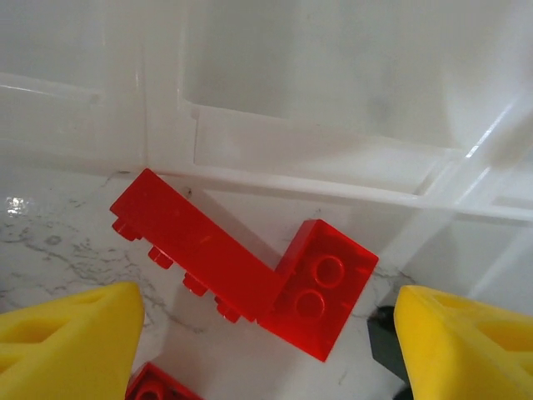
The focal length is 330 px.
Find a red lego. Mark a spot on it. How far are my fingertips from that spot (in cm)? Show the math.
Where the fingertips would meet: at (268, 300), depth: about 9.5 cm
Red lego: at (325, 268), depth: about 13.2 cm
Forward = object depth - fingertip depth = 13.2 - 9.5 = 3.7 cm
Right of the fingertips: about 2.3 cm
Down from the fingertips: about -0.1 cm
Straight-line distance = sqrt(forward^2 + right^2 + down^2) = sqrt(3.7^2 + 2.3^2 + (-0.1)^2) = 4.4 cm
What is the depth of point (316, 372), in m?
0.15
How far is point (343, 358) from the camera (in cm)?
15.3
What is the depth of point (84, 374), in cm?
6.8
